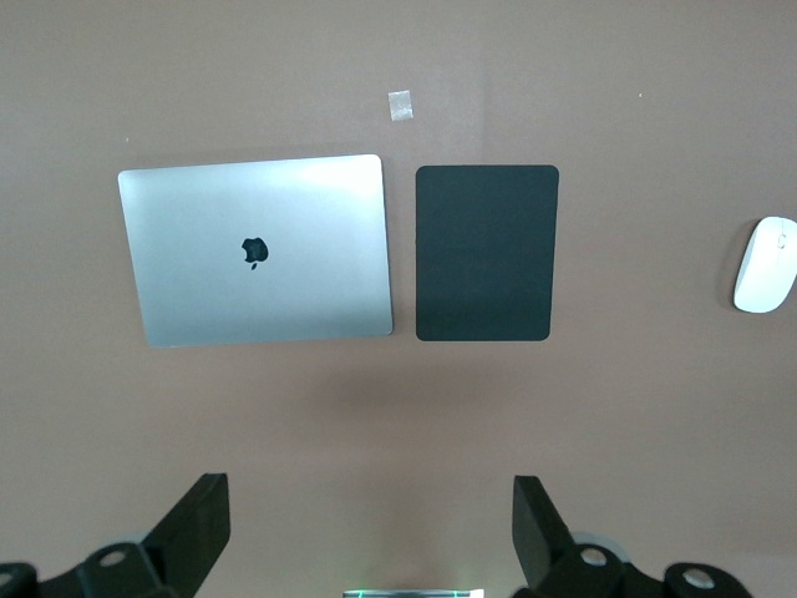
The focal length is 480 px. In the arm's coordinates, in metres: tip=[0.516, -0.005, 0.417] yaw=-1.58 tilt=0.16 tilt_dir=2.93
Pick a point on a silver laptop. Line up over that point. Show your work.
Silver laptop: pixel (253, 252)
Going straight down, the gripper lands at: (404, 271)
Gap right in the picture ≈ -0.175 m
Gap up in the picture ≈ 0.027 m
Picture right, in the arm's axes = (cos(yaw), sin(yaw)) = (cos(-1.58), sin(-1.58)) = (-0.009, -1.000)
Picture up, in the arm's axes = (-sin(yaw), cos(yaw)) = (1.000, -0.009)
Move = gap right · picture right + gap up · picture up = -0.175 · (-0.009, -1.000) + 0.027 · (1.000, -0.009) = (0.029, 0.175) m
Target = tip + move = (0.516, -0.005) + (0.029, 0.175) = (0.545, 0.170) m
Distance to move = √(0.029² + 0.175²) = 0.177 m
Already lined up (within 0.02 m)? 0.177 ≥ 0.02, so no
